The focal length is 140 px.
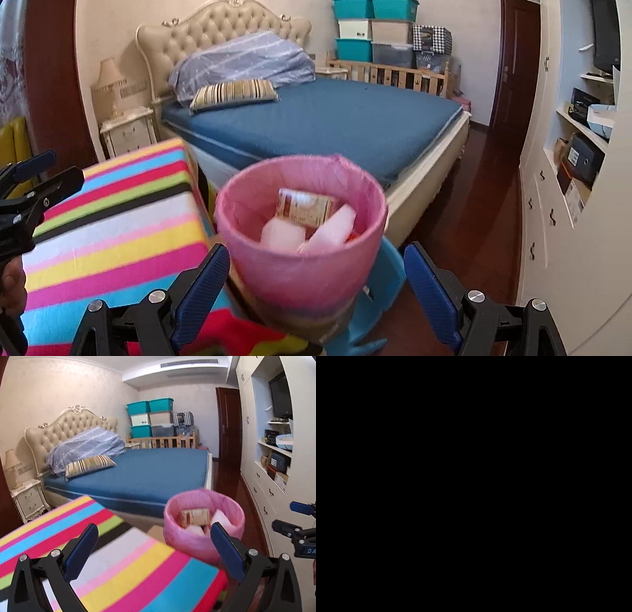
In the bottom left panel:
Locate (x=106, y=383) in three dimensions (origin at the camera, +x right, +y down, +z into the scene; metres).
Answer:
(-1.165, -2.336, 2.328)

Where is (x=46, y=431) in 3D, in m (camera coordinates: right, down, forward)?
(-1.566, -0.754, 1.334)

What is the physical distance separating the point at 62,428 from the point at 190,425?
8.200ft

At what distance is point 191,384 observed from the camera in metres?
2.962

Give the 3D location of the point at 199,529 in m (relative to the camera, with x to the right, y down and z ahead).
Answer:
(0.120, 0.134, 0.370)

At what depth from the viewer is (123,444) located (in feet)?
7.238

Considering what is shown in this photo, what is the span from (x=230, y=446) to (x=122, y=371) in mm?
3523

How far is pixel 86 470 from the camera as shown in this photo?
1.185m

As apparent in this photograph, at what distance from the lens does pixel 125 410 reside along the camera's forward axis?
3115mm

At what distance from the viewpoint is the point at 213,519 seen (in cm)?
37.4

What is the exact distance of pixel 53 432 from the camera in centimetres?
144.4

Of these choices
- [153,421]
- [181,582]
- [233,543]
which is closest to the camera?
[233,543]

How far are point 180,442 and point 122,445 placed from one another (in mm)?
1365

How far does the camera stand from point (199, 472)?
1063 millimetres

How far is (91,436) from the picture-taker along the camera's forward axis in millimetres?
1664

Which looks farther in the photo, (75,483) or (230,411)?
(230,411)

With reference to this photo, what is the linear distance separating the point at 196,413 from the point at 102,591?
3965 millimetres

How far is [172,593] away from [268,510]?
1353 mm

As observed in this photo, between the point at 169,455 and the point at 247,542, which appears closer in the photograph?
the point at 247,542

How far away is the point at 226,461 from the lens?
10.967ft

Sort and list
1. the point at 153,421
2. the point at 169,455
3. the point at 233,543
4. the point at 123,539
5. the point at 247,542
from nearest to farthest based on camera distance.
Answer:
1. the point at 233,543
2. the point at 123,539
3. the point at 247,542
4. the point at 169,455
5. the point at 153,421

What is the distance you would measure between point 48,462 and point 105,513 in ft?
4.855
